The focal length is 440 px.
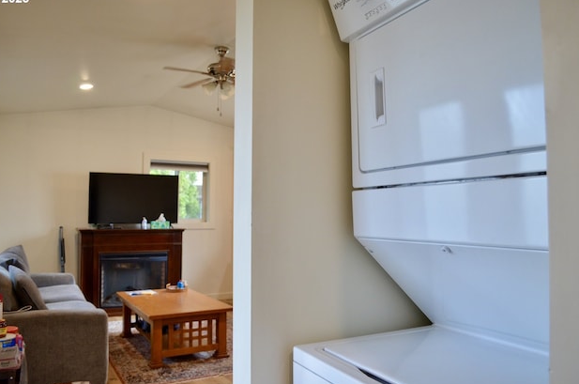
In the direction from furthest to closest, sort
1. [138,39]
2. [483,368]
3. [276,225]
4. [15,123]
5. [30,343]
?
[15,123] → [138,39] → [30,343] → [276,225] → [483,368]

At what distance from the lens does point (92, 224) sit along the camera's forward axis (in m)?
5.53

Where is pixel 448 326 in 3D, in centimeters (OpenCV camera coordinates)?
(46, 39, 129)

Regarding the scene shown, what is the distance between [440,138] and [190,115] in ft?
18.8

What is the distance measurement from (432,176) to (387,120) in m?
0.21

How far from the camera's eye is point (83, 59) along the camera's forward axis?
3.70 metres

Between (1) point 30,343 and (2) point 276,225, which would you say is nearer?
(2) point 276,225

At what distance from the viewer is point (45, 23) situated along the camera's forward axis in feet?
9.48

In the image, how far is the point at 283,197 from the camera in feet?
3.89

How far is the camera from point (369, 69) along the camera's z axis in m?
1.19

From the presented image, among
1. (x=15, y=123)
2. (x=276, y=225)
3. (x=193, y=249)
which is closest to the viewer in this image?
(x=276, y=225)

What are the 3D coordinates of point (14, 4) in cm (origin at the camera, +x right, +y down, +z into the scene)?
(-160, -109, 257)

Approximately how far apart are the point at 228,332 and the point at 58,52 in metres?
2.96

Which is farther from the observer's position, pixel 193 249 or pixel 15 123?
pixel 193 249

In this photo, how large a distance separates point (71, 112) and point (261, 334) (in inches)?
212

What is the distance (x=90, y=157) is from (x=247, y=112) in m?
5.11

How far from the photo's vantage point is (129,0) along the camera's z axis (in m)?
2.74

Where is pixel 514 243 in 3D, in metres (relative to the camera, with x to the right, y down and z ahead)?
(0.42, 0.10, 0.83)

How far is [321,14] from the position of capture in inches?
50.5

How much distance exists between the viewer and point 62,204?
545cm

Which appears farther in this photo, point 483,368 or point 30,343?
point 30,343

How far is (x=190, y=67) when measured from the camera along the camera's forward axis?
4568 mm

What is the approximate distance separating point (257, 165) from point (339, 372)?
0.53m
